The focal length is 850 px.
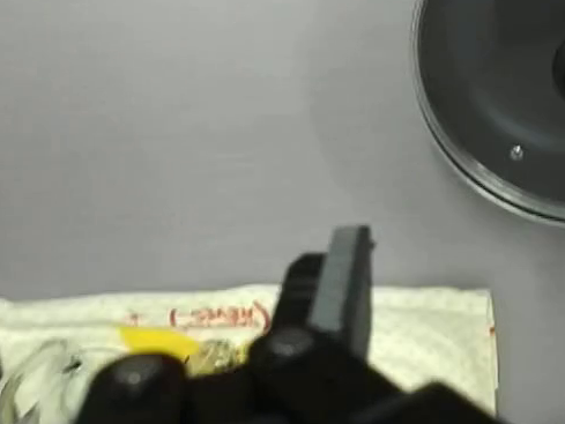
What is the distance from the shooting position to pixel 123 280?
866 millimetres

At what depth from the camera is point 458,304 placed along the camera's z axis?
76.2 cm

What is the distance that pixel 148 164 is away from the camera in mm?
791

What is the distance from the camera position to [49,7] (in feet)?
2.445

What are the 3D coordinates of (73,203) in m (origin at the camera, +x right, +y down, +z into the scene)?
(-0.189, -0.009, 0.838)

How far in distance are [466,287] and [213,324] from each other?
25.3cm

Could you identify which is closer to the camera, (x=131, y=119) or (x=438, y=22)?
(x=438, y=22)

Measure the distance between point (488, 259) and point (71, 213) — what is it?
0.391m

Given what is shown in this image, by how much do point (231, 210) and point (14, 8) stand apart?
247mm

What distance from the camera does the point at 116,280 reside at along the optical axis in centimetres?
86.9

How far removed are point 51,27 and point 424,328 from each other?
417mm

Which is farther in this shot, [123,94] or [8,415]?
[8,415]

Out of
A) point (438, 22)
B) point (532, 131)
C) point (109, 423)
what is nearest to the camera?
point (109, 423)

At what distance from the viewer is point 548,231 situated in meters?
0.705

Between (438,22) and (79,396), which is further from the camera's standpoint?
(79,396)

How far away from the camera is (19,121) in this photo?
2.660 ft

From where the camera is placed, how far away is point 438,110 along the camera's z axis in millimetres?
580

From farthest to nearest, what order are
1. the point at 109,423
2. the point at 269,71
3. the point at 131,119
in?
the point at 131,119
the point at 269,71
the point at 109,423

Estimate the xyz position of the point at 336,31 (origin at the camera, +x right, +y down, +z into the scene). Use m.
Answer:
(0.043, -0.144, 0.675)

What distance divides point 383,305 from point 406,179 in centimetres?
13.2

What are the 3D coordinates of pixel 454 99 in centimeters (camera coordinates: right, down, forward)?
(12.0, -7.9, 58.2)

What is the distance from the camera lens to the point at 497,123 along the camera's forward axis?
59.3 centimetres

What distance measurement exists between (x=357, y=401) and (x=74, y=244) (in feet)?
2.567
